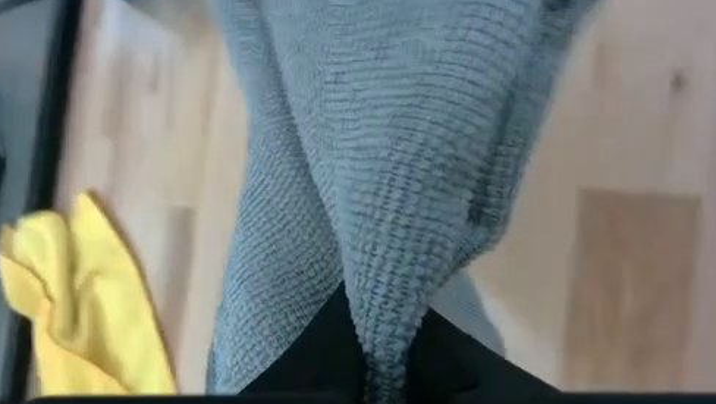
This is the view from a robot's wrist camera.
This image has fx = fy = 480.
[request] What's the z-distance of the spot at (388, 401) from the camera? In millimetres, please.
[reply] Depth: 77mm.
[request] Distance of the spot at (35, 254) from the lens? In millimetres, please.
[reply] The spot at (35, 254) sits about 436mm away.
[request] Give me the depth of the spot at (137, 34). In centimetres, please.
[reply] I'd say 42.8cm.
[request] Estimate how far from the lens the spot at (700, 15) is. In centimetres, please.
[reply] Roughly 21.9cm.
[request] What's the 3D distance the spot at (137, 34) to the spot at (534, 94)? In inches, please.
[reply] Approximately 16.9in.
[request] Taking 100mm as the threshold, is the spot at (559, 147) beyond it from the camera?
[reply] Yes
